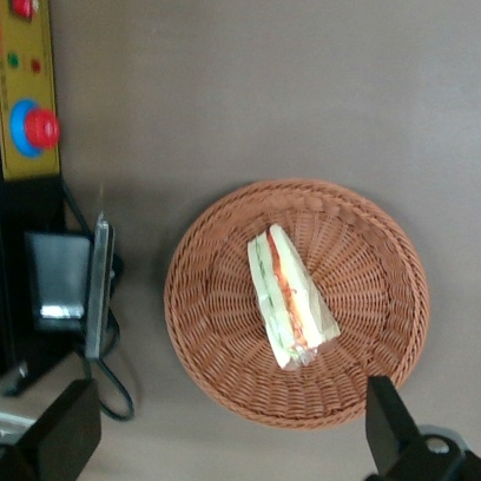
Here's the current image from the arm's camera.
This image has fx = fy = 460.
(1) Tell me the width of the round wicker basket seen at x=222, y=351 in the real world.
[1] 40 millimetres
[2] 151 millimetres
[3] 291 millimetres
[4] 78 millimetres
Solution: 3
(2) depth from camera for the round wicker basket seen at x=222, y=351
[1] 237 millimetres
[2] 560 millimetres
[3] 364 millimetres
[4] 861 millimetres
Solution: 2
